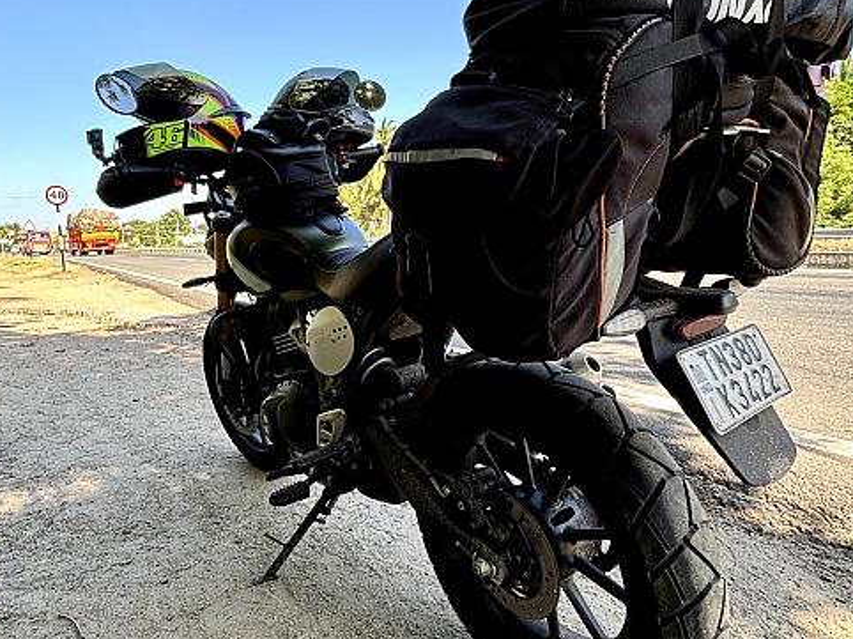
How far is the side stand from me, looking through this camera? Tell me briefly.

The depth is 5.3 ft.

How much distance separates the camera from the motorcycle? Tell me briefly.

The motorcycle sits about 4.4 ft away.

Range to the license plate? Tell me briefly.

Estimated at 4.0 ft.

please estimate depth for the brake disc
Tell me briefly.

Around 4.0 ft.

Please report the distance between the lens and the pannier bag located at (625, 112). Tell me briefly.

3.1 ft.

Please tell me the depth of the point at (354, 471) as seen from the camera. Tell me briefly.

5.1 ft.

